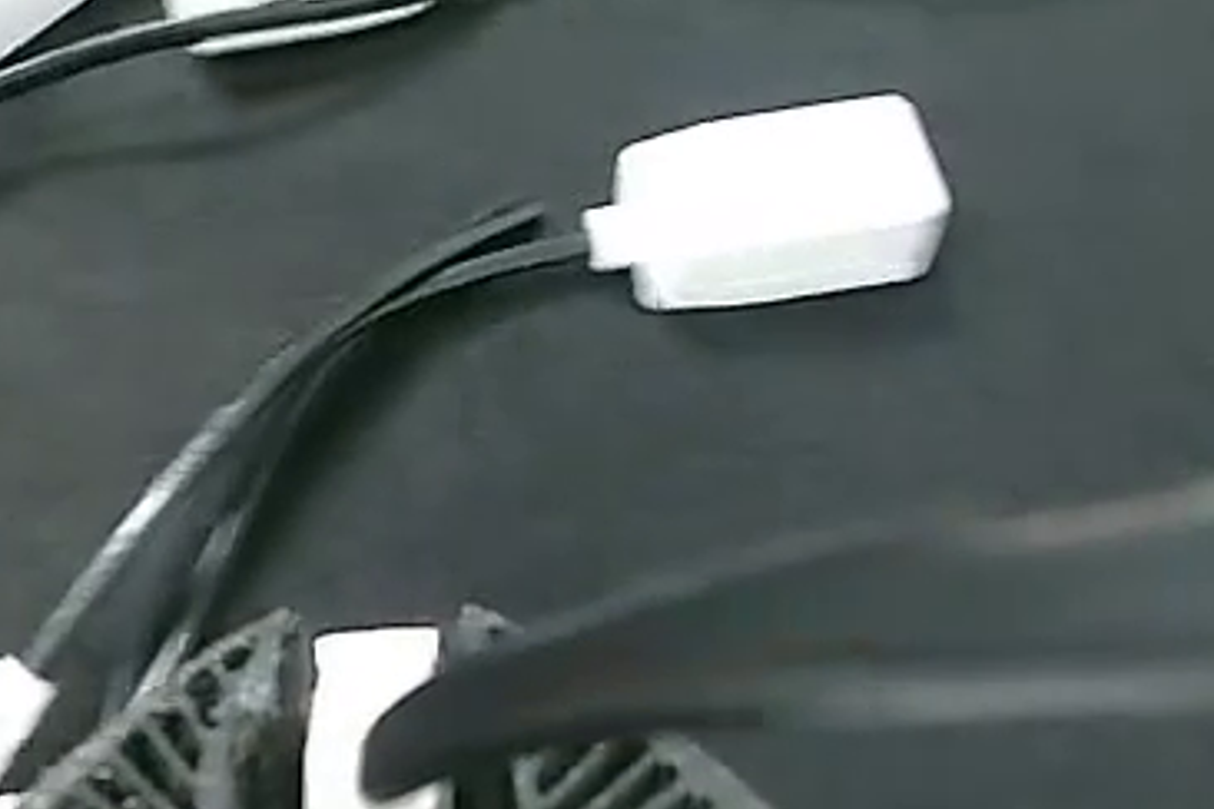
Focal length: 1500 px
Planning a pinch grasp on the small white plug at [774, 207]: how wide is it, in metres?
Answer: 0.033 metres
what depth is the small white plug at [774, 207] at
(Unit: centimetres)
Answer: 25.2 centimetres
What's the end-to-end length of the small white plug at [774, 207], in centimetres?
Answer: 5.9 centimetres
